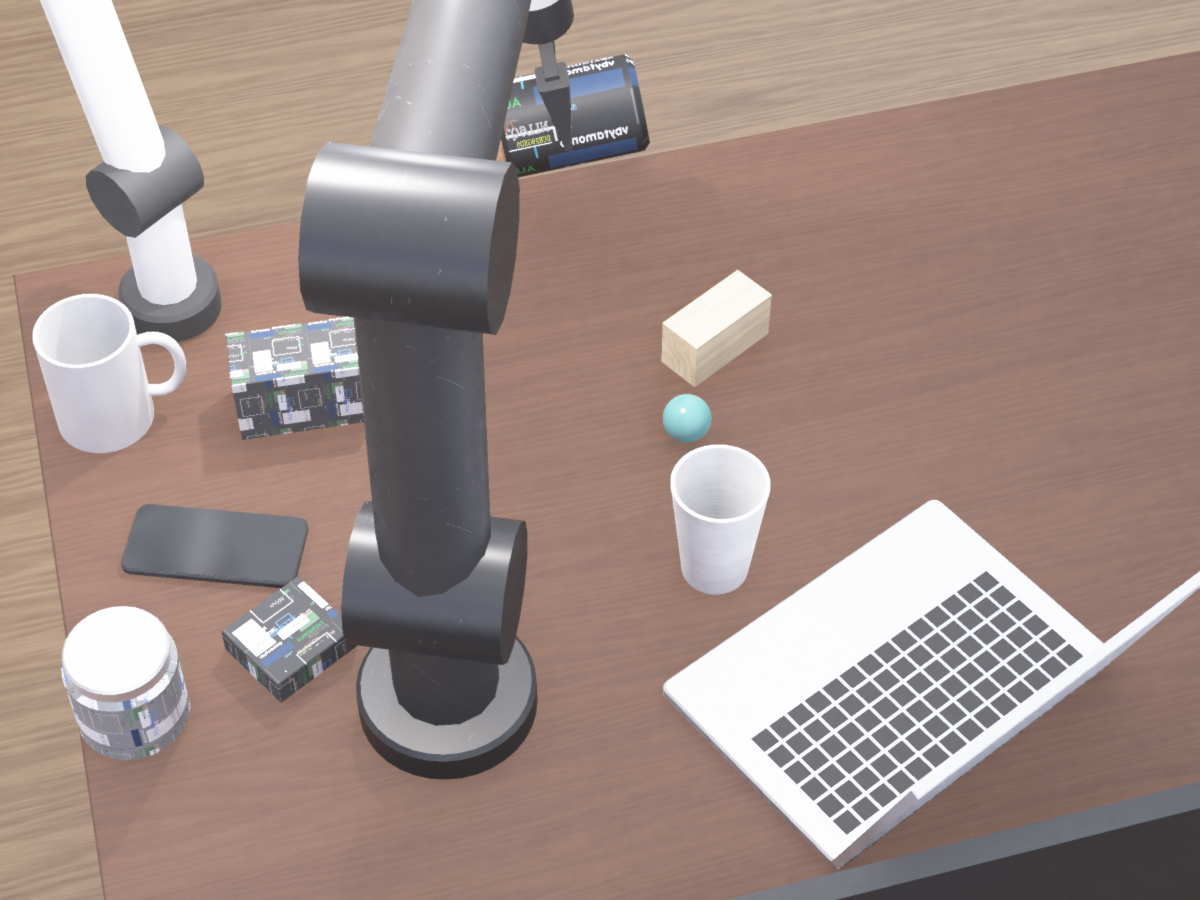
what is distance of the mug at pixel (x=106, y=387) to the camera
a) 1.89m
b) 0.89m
a) 1.89m
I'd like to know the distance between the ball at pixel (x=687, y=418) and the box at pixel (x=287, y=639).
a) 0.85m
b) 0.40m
b) 0.40m
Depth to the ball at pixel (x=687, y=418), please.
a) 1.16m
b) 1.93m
b) 1.93m
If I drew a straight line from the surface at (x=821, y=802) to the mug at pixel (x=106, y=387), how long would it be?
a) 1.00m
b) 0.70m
b) 0.70m
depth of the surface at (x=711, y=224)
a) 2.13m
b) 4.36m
a) 2.13m
